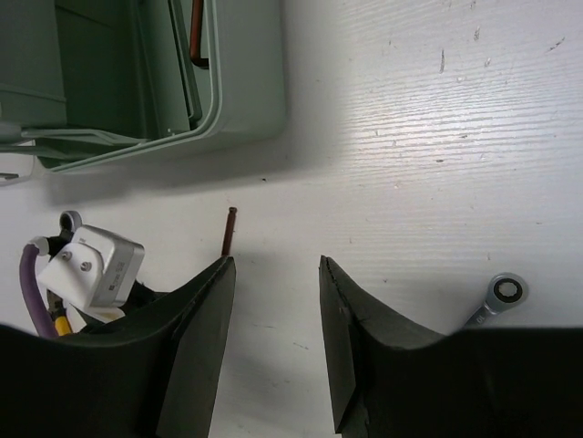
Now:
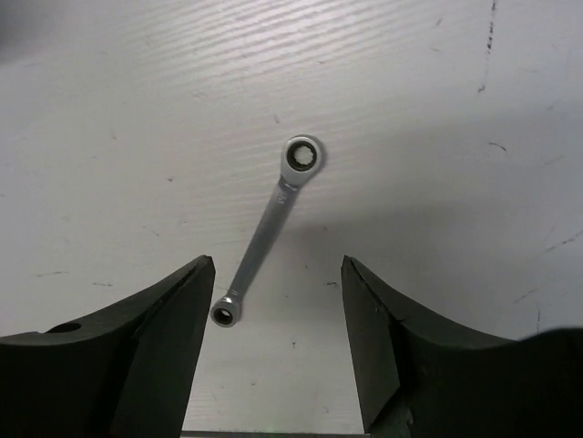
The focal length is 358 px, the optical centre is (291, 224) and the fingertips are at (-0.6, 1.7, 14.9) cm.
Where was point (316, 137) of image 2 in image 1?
[523, 278]
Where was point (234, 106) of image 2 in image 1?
[453, 240]
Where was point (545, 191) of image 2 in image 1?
out of view
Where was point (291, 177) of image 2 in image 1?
[494, 304]
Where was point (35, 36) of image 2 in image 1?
[317, 167]
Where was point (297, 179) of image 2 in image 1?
[498, 307]
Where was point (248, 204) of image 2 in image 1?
[446, 315]
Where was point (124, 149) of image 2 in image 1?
[355, 251]
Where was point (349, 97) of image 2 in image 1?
[560, 254]
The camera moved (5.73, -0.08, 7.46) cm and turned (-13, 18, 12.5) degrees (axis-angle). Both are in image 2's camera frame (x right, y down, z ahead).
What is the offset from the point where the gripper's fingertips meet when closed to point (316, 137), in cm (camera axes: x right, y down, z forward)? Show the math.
In image 1: (523, 278)
Lens distortion: small
Corrected for the turn = (523, 278) rotated by (13, -18, -12.5) degrees = (385, 161)
Disparity in x = 385 − 316 = 69 px
Pixels from centre = 385 − 291 = 94 px
Depth = (focal length × move right − pixels from centre × move ahead) ÷ disparity = (358 × 5.73 − 94 × 7.46) ÷ 69 = (2051.34 − 701.24) ÷ 69 = 1350.1 ÷ 69 = 19.6 cm
Right of the camera = (x − centre x) × depth ÷ focal length = (316 − 291) × 19.6 ÷ 358 = 1.4 cm
Down from the camera = (y − centre y) × depth ÷ focal length = (137 − 224) × 19.6 ÷ 358 = -4.8 cm
Offset = (right, down, depth) − fingertips = (1.4, -4.8, 19.6) − (-0.6, 1.7, 14.9) = (2.0, -6.5, 4.7) cm
Between the fingers? no
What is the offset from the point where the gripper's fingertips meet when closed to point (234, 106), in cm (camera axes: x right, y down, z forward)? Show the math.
In image 1: (453, 240)
Lens distortion: small
Corrected for the turn = (453, 240) rotated by (13, -18, -12.5) degrees = (325, 138)
Disparity in x = 325 − 234 = 91 px
Pixels from centre = 325 − 291 = 34 px
Depth = (focal length × move right − pixels from centre × move ahead) ÷ disparity = (358 × 5.73 − 34 × 7.46) ÷ 91 = (2051.34 − 253.64) ÷ 91 = 1797.7 ÷ 91 = 19.8 cm
Right of the camera = (x − centre x) × depth ÷ focal length = (234 − 291) × 19.8 ÷ 358 = -3.2 cm
Down from the camera = (y − centre y) × depth ÷ focal length = (106 − 224) × 19.8 ÷ 358 = -6.5 cm
Offset = (right, down, depth) − fingertips = (-3.2, -6.5, 19.8) − (-0.6, 1.7, 14.9) = (-2.6, -8.2, 4.9) cm
Between the fingers? no
